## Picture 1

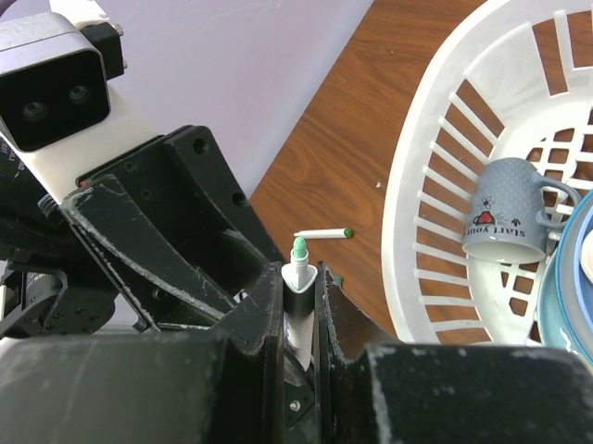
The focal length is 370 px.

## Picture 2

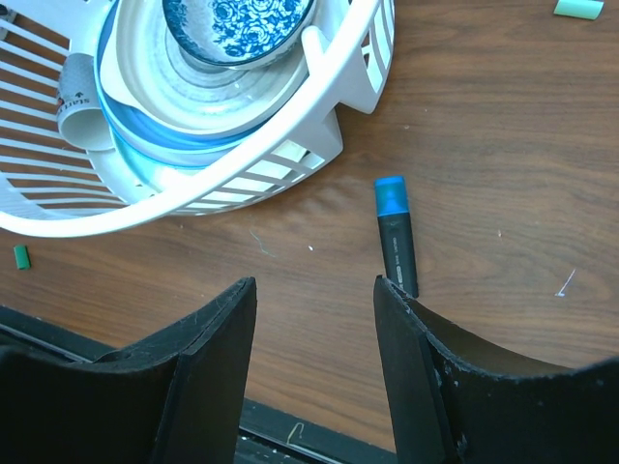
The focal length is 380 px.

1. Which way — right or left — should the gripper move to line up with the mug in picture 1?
right
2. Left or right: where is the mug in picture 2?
left
